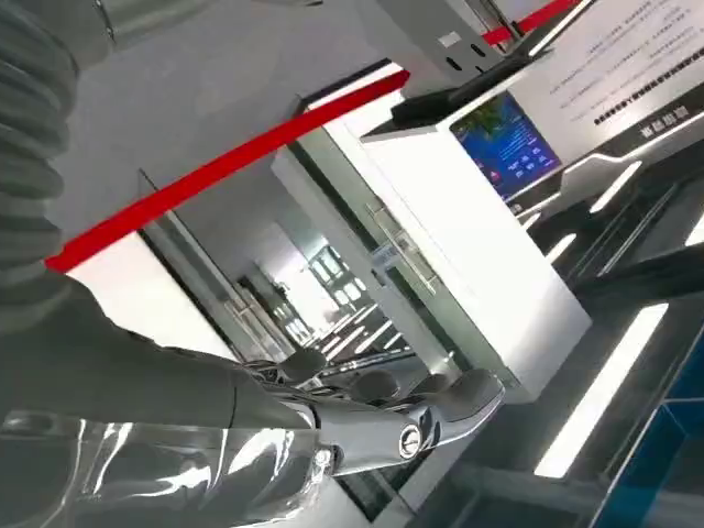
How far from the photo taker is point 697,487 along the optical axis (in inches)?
76.17

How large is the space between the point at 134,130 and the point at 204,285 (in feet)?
4.415

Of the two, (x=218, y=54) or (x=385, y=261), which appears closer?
(x=218, y=54)

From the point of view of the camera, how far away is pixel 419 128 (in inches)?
45.98

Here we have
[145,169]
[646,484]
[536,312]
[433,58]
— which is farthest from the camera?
[536,312]

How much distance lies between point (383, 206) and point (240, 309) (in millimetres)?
1321

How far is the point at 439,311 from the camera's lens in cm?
399.1

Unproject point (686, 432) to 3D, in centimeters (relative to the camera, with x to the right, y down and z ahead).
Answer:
(162.8, 82.2, 218.3)

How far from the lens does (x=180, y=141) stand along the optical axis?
9.536 ft

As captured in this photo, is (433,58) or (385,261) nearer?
(433,58)

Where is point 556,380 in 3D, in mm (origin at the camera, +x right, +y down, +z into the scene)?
(1720, 978, 3885)

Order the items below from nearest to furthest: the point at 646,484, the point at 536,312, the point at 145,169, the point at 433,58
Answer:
1. the point at 433,58
2. the point at 646,484
3. the point at 145,169
4. the point at 536,312

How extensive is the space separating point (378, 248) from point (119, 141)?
219.3cm

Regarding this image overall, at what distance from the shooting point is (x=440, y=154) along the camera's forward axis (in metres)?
4.065

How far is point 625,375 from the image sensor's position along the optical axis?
3067mm

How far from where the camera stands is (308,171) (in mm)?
4300

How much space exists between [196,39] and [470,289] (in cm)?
261.6

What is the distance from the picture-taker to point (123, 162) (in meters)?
2.682

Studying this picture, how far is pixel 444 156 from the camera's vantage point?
4083mm

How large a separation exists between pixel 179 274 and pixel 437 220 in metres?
1.999

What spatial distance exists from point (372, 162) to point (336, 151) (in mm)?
297

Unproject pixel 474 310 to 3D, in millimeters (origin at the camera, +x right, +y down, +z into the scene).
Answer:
(984, 374, 3751)
